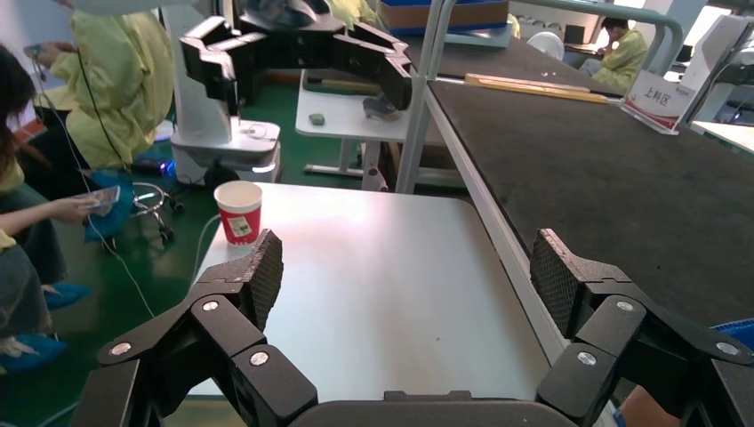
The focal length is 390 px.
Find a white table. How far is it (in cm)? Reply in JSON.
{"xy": [372, 294], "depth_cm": 68.5}
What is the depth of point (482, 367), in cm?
57.5
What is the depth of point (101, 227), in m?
1.681
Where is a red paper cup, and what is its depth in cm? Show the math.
Location: (237, 212)
Endpoints: (237, 181), (237, 245)
Apparent size = 245 - 181 = 64 px
Real size: about 12.6 cm
Distance from the camera = focal length * real size / apparent size = 390 * 12.6 / 64 = 76.8 cm
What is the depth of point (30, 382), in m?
1.260
